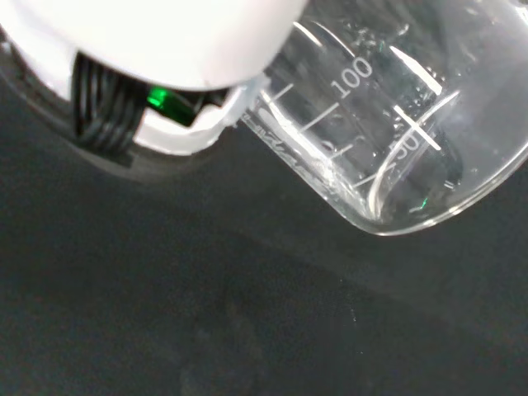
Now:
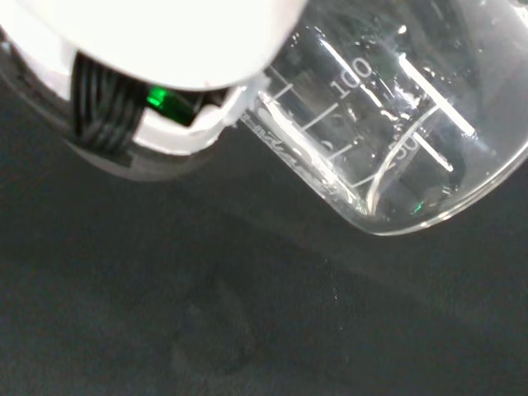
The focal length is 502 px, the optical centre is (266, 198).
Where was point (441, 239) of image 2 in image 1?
[466, 254]
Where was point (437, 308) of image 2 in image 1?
[466, 328]
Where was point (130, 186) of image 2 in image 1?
[136, 210]
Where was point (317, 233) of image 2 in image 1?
[331, 252]
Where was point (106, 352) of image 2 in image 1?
[112, 381]
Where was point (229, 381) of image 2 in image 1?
out of view
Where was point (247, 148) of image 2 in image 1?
[255, 166]
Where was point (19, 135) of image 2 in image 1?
[26, 163]
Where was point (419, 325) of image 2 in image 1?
[446, 347]
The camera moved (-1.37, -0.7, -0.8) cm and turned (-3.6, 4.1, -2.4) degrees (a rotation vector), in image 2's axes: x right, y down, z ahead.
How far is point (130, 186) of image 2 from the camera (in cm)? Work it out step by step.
Match in image 1: (136, 210)
Lens distortion: small
Corrected for the turn = (136, 210) rotated by (3.6, -4.1, 2.4) degrees = (97, 172)
Shift in x = 97 − 130 = -33 px
Pixels from centre = 97 − 266 = -169 px
Depth = (focal length × move right − pixels from centre × move ahead) ÷ shift = (502 × (-1.37) − (-169) × (-0.8)) ÷ (-33) = (-687.74 − 135.2) ÷ (-33) = -822.94 ÷ (-33) = 24.9 cm
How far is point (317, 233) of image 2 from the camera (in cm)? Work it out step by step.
Match in image 1: (331, 252)
Lens distortion: small
Corrected for the turn = (331, 252) rotated by (3.6, -4.1, 2.4) degrees = (293, 222)
Shift in x = 293 − 317 = -24 px
Pixels from centre = 293 − 266 = 27 px
Depth = (focal length × move right − pixels from centre × move ahead) ÷ shift = (502 × (-1.37) − 27 × (-0.8)) ÷ (-24) = (-687.74 − (-21.6)) ÷ (-24) = -666.14 ÷ (-24) = 27.8 cm
